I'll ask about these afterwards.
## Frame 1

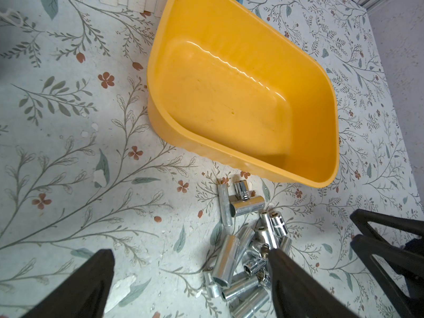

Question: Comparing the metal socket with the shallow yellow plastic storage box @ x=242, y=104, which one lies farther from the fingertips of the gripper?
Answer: The shallow yellow plastic storage box.

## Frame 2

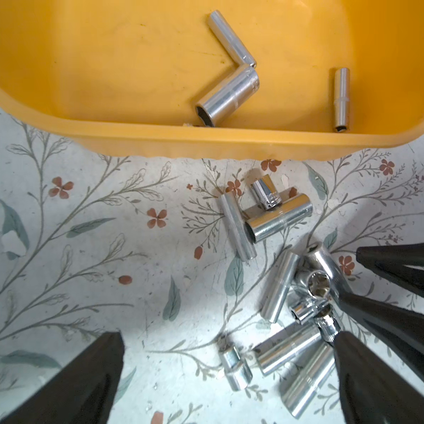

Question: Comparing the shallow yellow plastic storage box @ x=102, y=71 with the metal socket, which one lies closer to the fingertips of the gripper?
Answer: The metal socket.

